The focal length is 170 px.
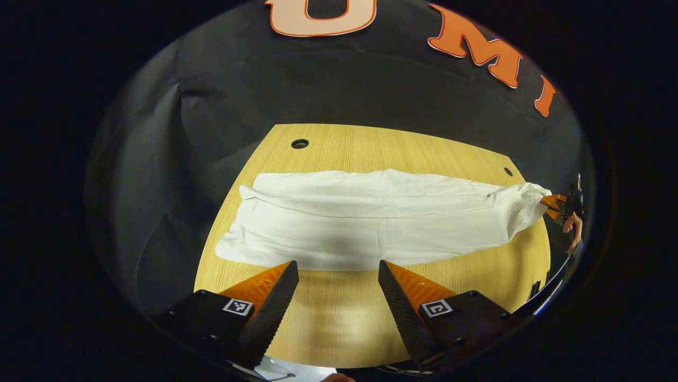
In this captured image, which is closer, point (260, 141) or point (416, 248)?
point (416, 248)

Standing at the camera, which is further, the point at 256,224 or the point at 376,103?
the point at 376,103

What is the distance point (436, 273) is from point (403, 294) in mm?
202

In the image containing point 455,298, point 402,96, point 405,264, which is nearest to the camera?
point 455,298

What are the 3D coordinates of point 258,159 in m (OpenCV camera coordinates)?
(-0.216, -0.106, 0.408)

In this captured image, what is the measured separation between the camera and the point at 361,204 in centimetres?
31.0

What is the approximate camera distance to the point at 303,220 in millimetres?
288

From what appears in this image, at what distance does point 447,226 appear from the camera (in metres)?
0.28

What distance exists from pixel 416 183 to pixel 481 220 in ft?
0.64

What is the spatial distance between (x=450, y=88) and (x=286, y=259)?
0.62 metres

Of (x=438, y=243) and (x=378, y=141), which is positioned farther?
(x=378, y=141)

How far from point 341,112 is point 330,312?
53.4 cm

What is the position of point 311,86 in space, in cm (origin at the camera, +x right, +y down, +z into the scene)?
(-7.4, -32.7, 36.4)

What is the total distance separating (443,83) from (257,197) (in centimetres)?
58.3

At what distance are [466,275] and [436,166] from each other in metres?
0.32

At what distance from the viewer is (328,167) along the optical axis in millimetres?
387

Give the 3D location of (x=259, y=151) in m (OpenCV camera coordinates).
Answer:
(-0.226, -0.139, 0.433)

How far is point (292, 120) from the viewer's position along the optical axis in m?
0.46

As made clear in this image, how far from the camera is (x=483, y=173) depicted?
394 millimetres

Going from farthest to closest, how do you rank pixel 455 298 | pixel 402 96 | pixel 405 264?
pixel 402 96 → pixel 405 264 → pixel 455 298

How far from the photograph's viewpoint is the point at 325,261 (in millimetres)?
243

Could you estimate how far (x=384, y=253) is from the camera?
25.0 centimetres

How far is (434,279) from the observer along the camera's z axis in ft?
0.71
